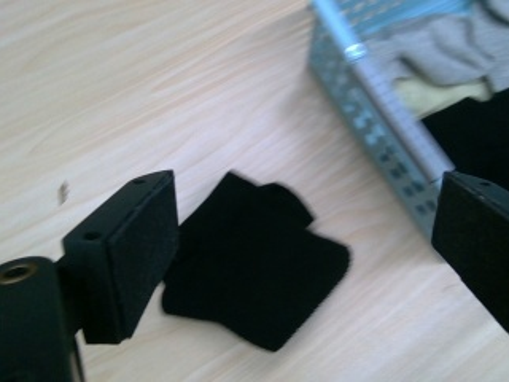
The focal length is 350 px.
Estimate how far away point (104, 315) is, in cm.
7.2
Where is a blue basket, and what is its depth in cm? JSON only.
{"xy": [380, 99], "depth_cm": 18.8}
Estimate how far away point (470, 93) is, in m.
0.282
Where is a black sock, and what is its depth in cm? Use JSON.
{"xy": [256, 260], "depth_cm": 23.7}
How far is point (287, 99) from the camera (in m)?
0.276
